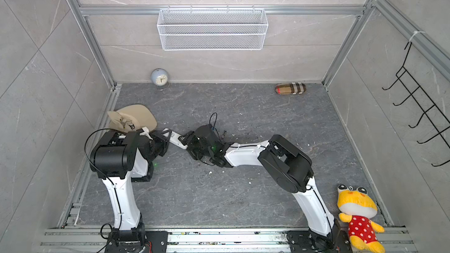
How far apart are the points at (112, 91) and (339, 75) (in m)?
1.234
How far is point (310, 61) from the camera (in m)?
1.163
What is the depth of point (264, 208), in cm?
82.6
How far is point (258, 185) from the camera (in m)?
0.880
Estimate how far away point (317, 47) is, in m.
1.104
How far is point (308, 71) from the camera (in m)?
1.217
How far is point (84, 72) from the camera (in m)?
1.024
